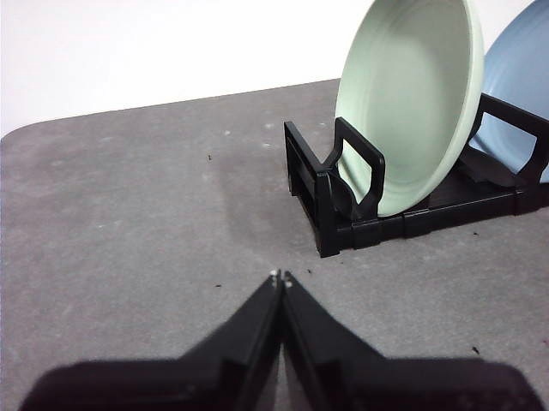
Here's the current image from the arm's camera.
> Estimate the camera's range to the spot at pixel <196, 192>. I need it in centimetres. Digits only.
43.6
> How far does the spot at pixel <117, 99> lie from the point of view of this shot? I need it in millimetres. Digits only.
715
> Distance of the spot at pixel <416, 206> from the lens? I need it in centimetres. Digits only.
32.7
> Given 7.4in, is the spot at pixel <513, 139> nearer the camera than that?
nope
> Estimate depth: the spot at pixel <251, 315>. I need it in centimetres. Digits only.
9.7
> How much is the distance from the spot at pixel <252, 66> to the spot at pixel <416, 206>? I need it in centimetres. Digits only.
51.0
